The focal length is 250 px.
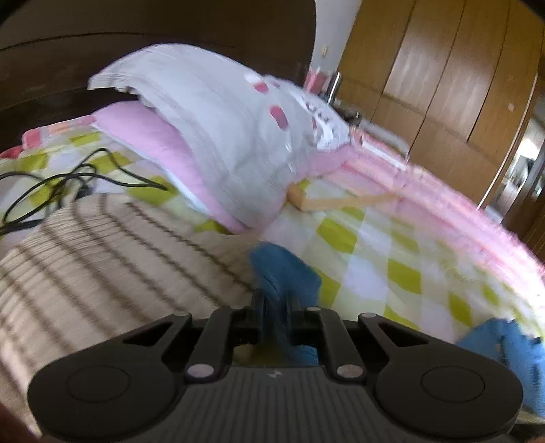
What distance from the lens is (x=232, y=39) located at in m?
0.592

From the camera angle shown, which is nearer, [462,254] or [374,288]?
[374,288]

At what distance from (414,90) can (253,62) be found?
161.5 cm

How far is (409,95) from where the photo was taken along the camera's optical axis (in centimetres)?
164.5

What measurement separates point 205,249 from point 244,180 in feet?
0.353

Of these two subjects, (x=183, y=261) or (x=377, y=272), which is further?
(x=377, y=272)

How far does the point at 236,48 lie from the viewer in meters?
0.634

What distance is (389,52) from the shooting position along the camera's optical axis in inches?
60.46

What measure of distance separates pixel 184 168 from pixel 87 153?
0.195 m

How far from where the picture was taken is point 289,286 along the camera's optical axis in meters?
0.159

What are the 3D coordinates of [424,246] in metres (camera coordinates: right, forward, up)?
(0.265, 0.394, -0.019)

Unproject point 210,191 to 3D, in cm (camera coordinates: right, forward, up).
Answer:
(-6.7, 25.8, 4.7)

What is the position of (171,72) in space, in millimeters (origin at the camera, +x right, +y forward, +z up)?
(-133, 258, 212)

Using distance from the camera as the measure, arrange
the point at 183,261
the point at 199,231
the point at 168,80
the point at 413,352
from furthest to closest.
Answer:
the point at 168,80
the point at 199,231
the point at 183,261
the point at 413,352

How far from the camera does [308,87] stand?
3.878ft

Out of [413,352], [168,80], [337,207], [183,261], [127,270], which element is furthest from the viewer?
[337,207]

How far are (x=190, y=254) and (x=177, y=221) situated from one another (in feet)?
0.158

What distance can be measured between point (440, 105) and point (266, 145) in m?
2.087

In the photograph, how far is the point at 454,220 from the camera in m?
0.613

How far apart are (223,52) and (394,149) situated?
937 millimetres

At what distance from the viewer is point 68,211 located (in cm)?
16.0

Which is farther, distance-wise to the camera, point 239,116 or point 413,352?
point 239,116

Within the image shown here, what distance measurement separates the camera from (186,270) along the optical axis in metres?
0.178
